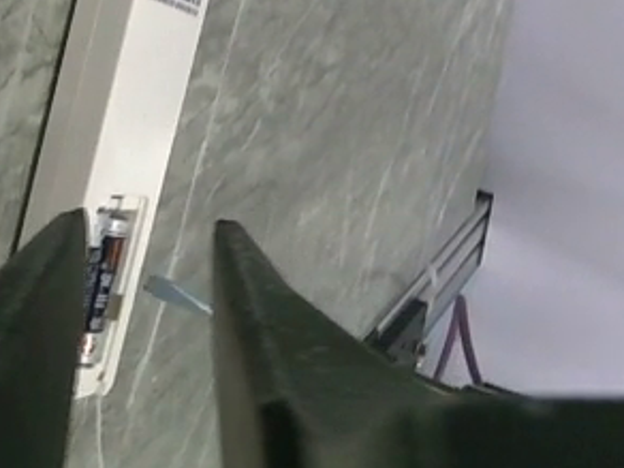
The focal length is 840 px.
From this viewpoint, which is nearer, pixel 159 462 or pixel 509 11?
pixel 159 462

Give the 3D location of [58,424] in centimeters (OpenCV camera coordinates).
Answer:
(-3.4, 2.6, 11.3)

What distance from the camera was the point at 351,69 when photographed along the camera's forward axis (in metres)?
0.403

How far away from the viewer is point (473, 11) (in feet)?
1.894

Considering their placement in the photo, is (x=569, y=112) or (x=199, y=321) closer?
(x=199, y=321)

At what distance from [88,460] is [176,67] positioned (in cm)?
14.5

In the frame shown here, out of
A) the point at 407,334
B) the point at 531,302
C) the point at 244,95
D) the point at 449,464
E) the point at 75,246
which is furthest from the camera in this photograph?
the point at 531,302

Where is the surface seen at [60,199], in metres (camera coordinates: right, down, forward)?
(-0.064, -0.008, 0.210)

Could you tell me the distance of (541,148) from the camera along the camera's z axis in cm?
75.4

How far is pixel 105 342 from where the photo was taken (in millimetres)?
239

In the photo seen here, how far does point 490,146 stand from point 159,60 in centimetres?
58.8

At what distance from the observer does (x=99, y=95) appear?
204 mm

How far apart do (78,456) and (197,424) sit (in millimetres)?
86

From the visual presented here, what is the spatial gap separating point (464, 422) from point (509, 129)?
748 mm

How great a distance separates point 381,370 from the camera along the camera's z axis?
0.285 ft

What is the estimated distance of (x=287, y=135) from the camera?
358 millimetres

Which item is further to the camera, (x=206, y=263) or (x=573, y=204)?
(x=573, y=204)

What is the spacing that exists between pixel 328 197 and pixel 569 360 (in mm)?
475

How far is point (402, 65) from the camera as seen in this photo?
47.2cm

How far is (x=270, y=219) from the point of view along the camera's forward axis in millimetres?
370

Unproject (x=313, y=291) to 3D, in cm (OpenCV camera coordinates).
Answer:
(-0.1, 2.9, 44.7)

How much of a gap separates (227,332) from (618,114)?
0.675m

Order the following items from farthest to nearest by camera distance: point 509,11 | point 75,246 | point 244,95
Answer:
point 509,11, point 244,95, point 75,246
